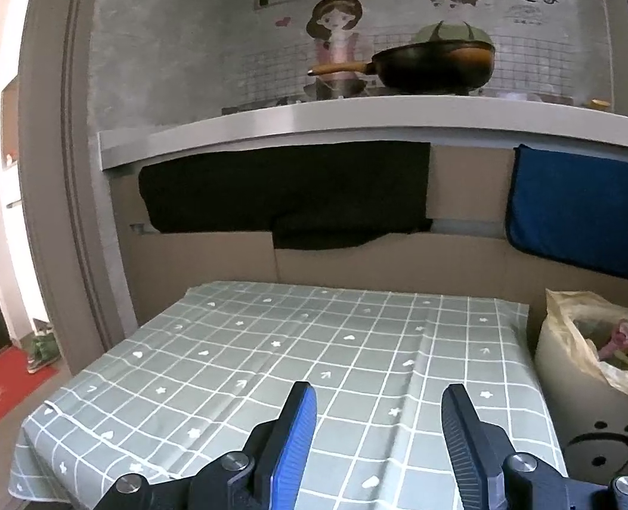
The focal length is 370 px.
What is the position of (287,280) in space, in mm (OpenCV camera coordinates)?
(-56, 51, 756)

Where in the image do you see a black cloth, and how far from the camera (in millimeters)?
[285,189], 687 millimeters

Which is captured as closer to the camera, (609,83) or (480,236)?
(480,236)

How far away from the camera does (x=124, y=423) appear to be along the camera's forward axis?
1.125 feet

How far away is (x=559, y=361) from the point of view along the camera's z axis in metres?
0.365

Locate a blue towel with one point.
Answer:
(602,213)

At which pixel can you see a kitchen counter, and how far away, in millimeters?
(435, 115), 541 millimeters

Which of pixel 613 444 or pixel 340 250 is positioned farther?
pixel 340 250

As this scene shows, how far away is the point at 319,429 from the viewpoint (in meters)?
0.335

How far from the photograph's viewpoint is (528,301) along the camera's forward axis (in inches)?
22.89

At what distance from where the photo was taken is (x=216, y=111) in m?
1.295

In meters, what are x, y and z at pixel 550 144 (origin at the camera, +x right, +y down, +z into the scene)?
(0.382, -0.198, 0.500)

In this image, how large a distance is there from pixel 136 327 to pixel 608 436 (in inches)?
44.58

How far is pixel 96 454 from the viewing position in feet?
0.951

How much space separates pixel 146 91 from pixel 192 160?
0.439m

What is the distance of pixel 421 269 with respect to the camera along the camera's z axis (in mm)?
644

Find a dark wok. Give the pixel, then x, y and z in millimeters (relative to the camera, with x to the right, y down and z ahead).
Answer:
(429, 64), at (235, -430, 710)

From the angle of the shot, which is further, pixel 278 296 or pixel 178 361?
pixel 278 296

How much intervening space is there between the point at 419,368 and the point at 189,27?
128.2 cm

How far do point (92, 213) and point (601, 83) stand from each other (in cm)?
153.4

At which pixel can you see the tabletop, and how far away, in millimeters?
(280, 357), 475 millimeters

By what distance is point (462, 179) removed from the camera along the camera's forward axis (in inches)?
22.65
